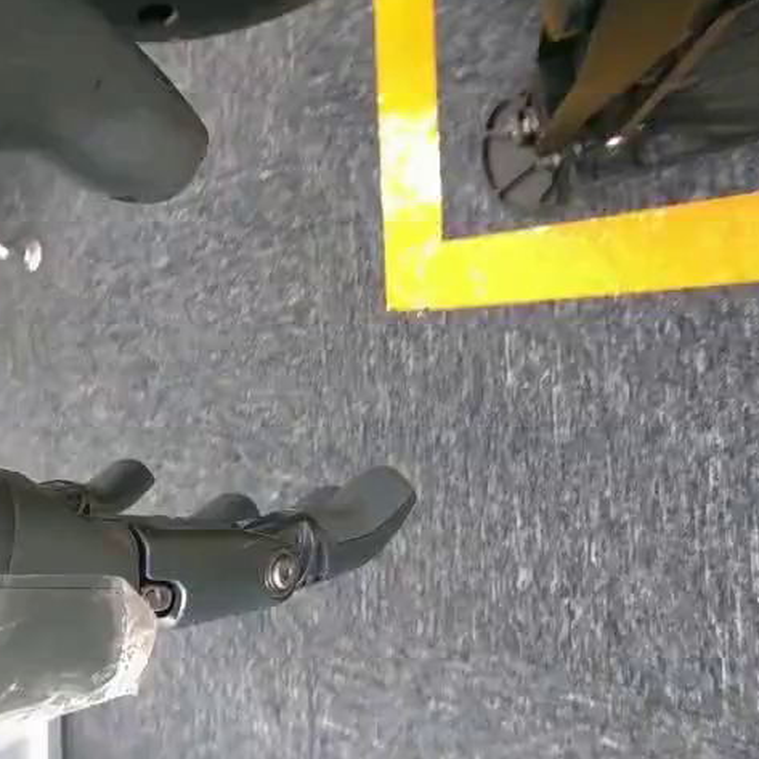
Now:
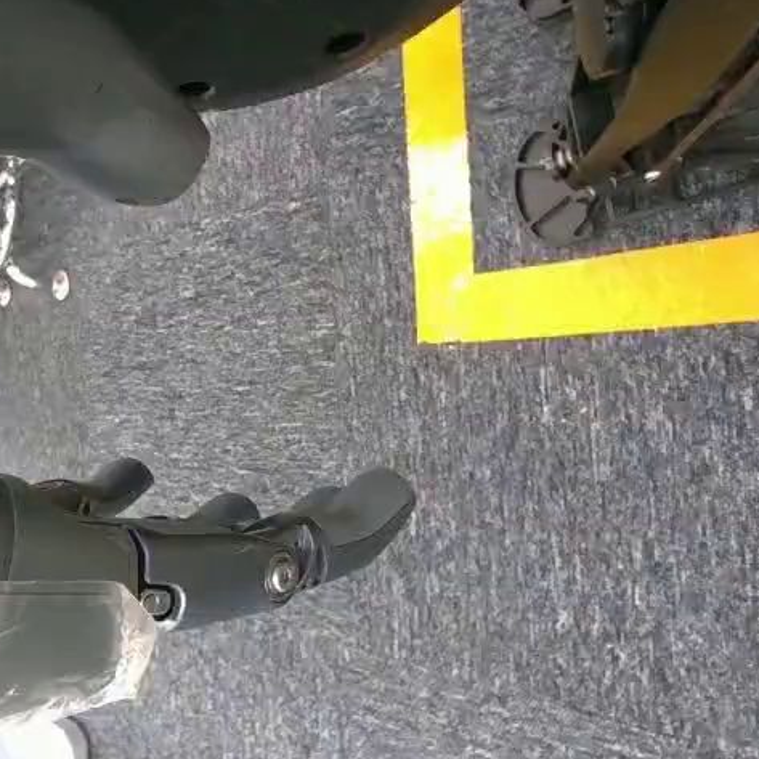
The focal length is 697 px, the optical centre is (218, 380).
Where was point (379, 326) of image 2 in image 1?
[350, 294]
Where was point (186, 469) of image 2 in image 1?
[160, 437]
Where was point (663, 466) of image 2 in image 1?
[620, 427]
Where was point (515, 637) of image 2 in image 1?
[478, 596]
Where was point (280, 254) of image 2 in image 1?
[252, 223]
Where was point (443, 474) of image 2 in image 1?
[411, 438]
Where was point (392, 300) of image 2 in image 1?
[362, 268]
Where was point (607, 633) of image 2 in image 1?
[564, 588]
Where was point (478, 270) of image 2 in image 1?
[447, 237]
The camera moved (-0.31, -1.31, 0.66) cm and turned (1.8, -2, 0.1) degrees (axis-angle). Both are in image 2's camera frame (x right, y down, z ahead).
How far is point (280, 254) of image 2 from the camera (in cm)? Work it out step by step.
Match in image 1: (252, 223)
Lens distortion: small
With the camera's turn undone = (252, 223) rotated by (-1.8, 2, -0.1) degrees = (276, 245)
Disparity in y = 245 − 254 = -9 px, too small to triangulate
Estimated depth ≈ 86.0 cm
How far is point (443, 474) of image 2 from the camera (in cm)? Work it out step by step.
Match in image 1: (411, 438)
Lens distortion: small
With the camera's turn undone = (411, 438) rotated by (-1.8, 2, -0.1) degrees = (438, 460)
Disparity in y = 460 − 474 = -14 px
Pixels from centre = 460 − 380 = 80 px
Depth = (focal length × move down − pixels from centre × move ahead) ÷ disparity = (697 × (-1.31) − 80 × 0.66) ÷ (-14) = (-913.07 − 52.8) ÷ (-14) = -965.87 ÷ (-14) = 69.0 cm
